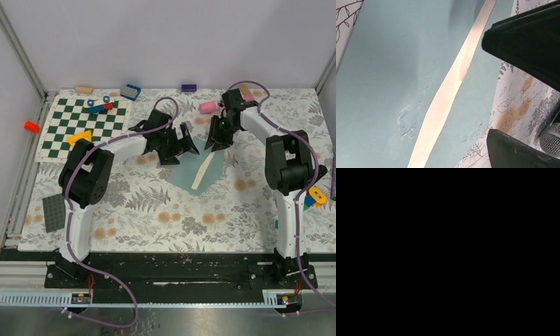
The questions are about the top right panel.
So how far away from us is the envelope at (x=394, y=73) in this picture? Its depth is about 16.5 centimeters.
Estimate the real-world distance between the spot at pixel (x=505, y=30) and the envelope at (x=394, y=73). Around 6.9 centimeters, point to point.
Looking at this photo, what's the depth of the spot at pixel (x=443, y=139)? It's 23.7 centimeters away.
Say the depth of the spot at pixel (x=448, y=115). The camera is 23.0 centimeters from the spot at pixel (x=448, y=115).
